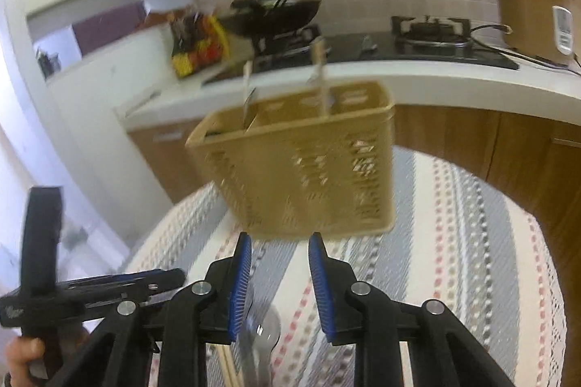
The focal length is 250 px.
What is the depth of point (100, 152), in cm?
64.6
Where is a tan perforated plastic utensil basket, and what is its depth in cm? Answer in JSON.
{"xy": [303, 161], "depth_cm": 20.8}
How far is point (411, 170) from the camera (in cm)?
30.6
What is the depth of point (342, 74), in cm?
37.0
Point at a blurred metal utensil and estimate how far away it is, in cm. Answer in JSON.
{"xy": [260, 356], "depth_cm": 18.8}
